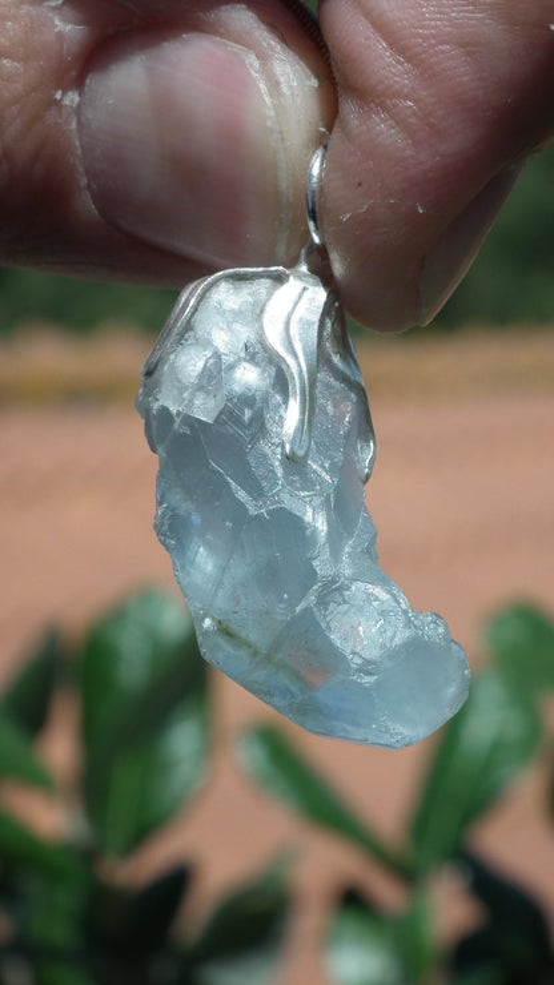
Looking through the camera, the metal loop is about 135 millimetres away.
